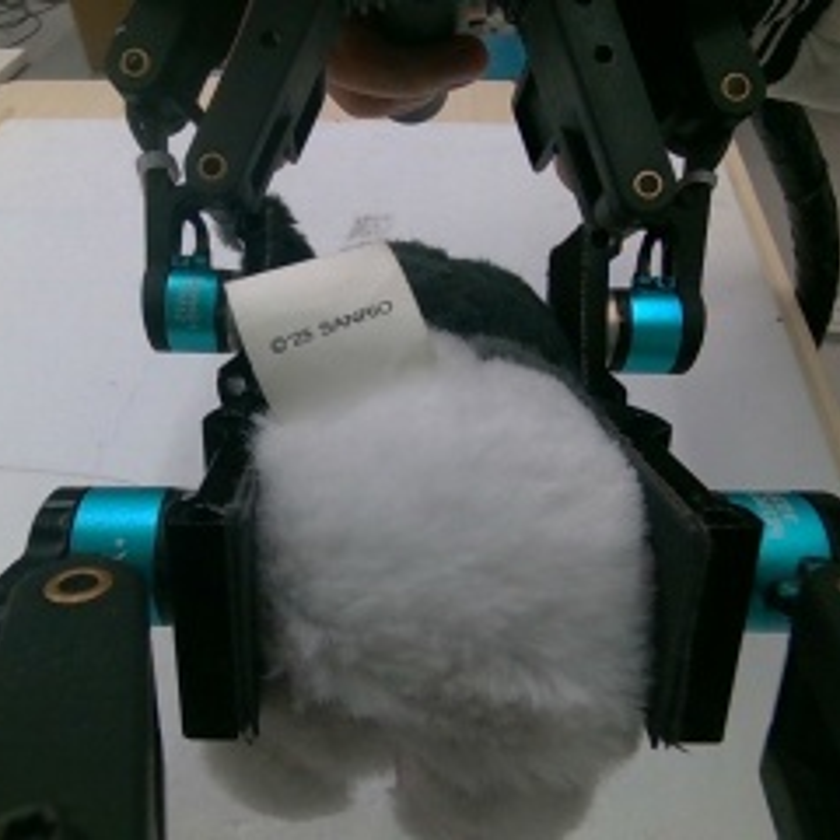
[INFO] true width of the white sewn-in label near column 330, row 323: 0.020 m
